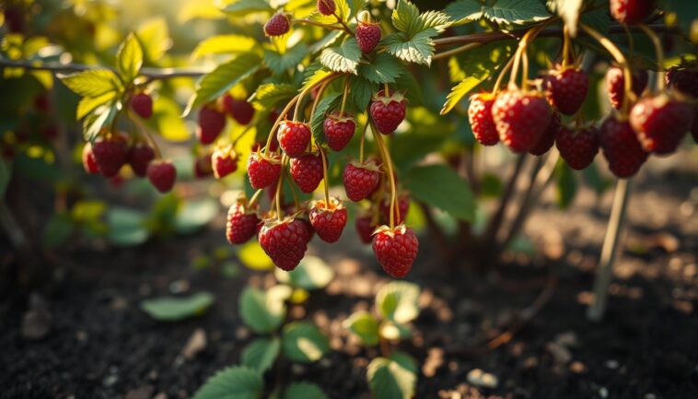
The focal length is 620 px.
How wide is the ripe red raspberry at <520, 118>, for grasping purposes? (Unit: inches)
About 0.8 inches.
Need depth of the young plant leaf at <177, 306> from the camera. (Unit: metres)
About 0.408 metres.
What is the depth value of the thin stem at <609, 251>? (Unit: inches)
About 14.6 inches.
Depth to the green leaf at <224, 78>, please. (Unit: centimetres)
About 29.0 centimetres.
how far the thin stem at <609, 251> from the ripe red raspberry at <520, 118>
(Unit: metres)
About 0.183 metres.
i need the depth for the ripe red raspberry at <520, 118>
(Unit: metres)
About 0.226 metres.
